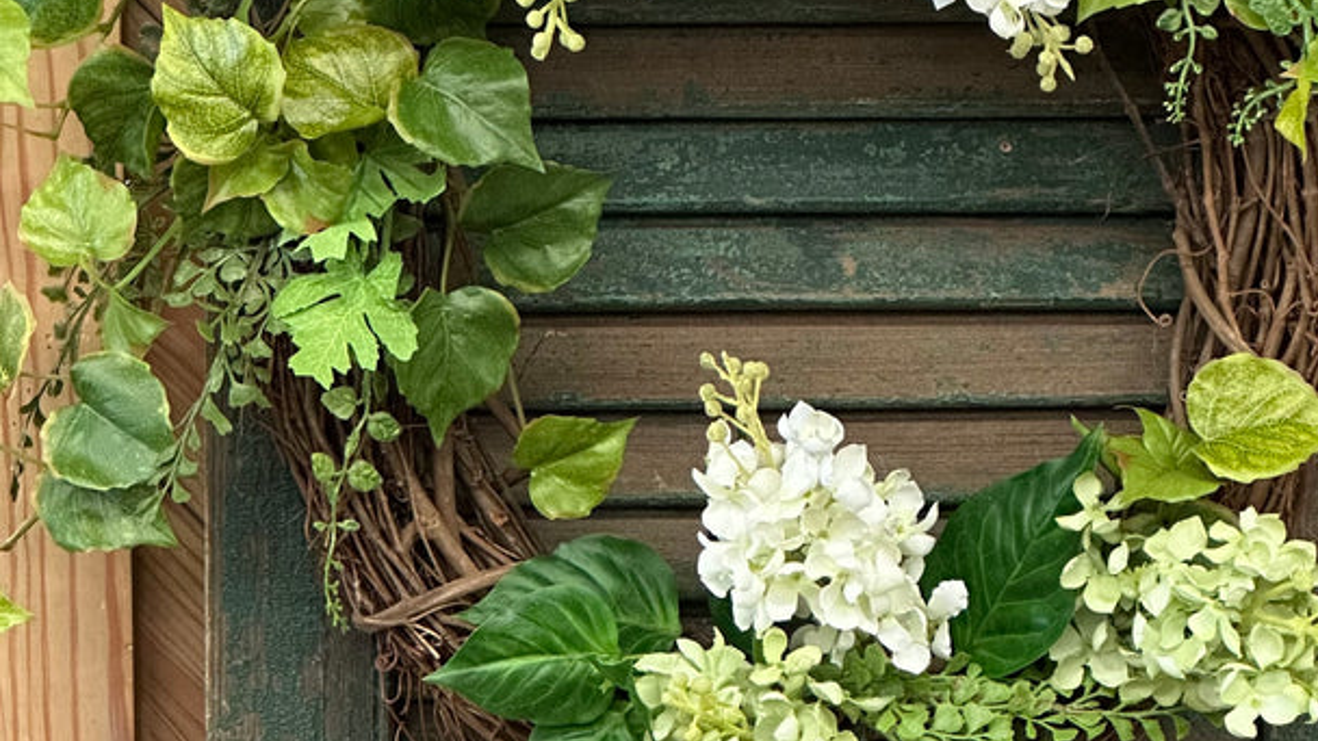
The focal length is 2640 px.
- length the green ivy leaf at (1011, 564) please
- 8.9 cm
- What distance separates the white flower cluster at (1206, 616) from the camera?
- 89.3 cm
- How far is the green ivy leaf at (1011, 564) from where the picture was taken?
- 92.0 cm
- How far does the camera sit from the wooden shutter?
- 97.6 cm
